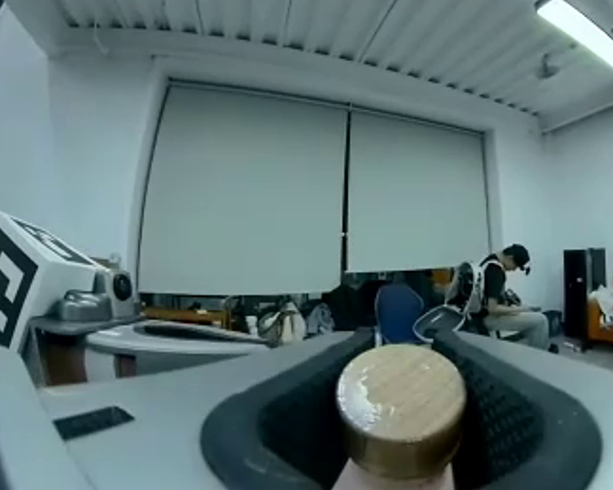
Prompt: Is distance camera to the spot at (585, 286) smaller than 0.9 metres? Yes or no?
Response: no

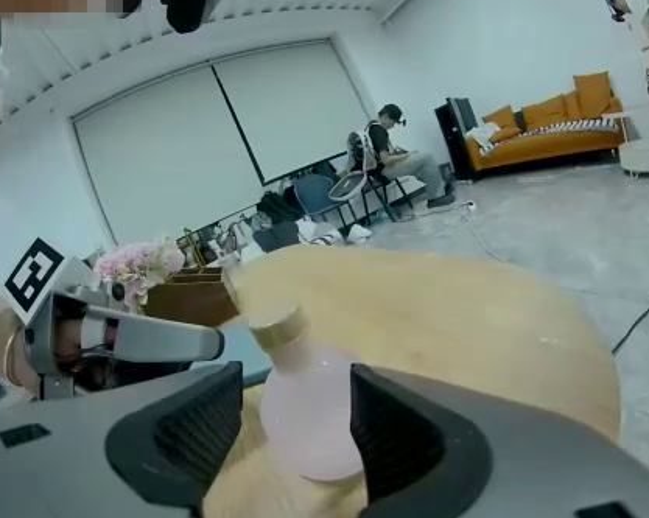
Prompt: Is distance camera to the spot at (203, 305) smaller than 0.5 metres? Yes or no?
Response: yes

